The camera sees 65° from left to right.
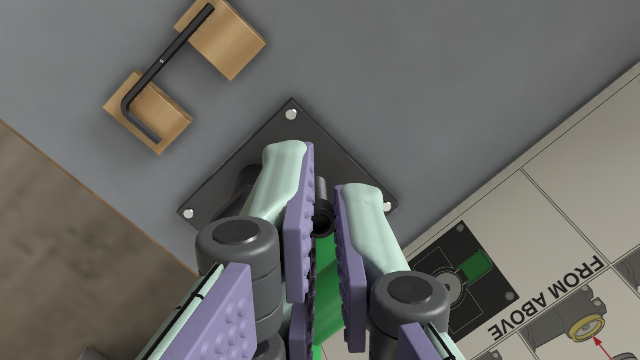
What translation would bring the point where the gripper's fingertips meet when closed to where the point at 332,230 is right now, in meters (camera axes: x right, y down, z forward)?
(0.002, -0.002, 0.010)

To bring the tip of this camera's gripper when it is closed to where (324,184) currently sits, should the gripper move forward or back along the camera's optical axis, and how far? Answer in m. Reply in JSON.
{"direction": "forward", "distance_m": 0.029}

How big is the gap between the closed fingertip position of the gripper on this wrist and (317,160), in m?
0.223

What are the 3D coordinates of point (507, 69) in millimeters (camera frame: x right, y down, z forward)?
(125, -74, 339)

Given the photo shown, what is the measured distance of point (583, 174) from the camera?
0.327 m

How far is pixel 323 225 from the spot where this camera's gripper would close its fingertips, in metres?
0.013

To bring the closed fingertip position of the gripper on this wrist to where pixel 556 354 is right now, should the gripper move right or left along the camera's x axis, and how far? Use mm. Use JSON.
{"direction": "right", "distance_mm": 137}

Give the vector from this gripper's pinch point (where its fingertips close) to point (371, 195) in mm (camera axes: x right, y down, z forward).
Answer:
(12, -12, 2)

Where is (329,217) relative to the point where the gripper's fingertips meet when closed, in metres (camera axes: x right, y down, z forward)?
(0.001, -0.006, 0.008)

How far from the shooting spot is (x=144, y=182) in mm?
370

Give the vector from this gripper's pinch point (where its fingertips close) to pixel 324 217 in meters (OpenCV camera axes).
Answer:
(0.000, -0.005, 0.012)

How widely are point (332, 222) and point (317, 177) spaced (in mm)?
26

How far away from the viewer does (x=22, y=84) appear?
34.1cm

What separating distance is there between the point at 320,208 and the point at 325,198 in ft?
0.042

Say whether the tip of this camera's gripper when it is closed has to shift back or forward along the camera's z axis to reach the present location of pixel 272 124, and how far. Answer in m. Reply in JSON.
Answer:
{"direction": "forward", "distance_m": 0.211}

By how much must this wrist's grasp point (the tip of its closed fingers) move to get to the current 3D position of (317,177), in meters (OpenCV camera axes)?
(-0.002, -0.017, 0.031)

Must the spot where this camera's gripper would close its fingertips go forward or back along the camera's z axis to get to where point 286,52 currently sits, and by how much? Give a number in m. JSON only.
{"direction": "forward", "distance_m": 0.202}

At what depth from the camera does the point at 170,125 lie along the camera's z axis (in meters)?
0.343

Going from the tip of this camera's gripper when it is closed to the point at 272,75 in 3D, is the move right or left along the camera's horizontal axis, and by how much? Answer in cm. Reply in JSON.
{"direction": "left", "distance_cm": 3.3}
